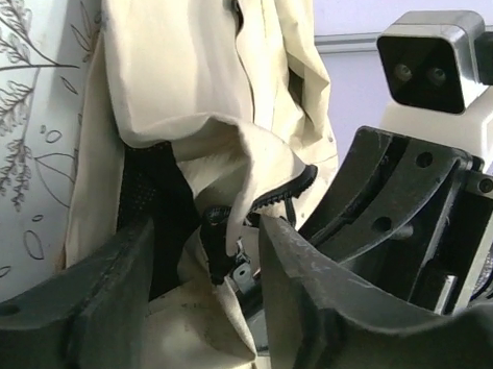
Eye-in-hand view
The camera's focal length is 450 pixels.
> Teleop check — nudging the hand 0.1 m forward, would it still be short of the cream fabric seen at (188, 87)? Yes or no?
No
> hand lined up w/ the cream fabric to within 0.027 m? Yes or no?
Yes
